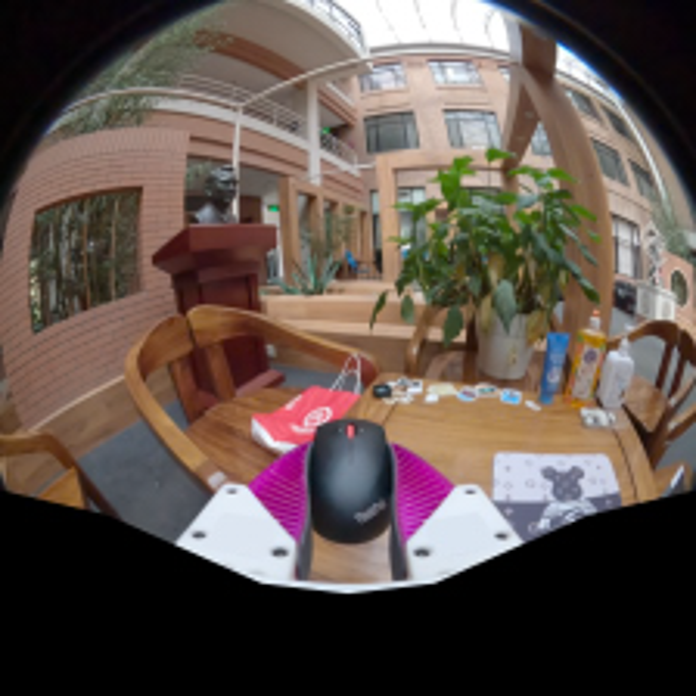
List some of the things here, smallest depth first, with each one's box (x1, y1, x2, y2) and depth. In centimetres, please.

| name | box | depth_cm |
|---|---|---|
| blue tube | [541, 332, 569, 404] | 44.3 |
| small sticker | [500, 388, 522, 404] | 53.5 |
| small sticker | [457, 385, 478, 401] | 57.6 |
| small sticker | [475, 382, 500, 398] | 57.9 |
| wooden chair | [124, 304, 354, 491] | 69.1 |
| red bag | [252, 354, 360, 454] | 74.7 |
| green potted plant | [392, 158, 600, 379] | 81.7 |
| dark bust sculpture | [193, 165, 239, 224] | 123.9 |
| red wooden podium | [152, 224, 283, 404] | 136.8 |

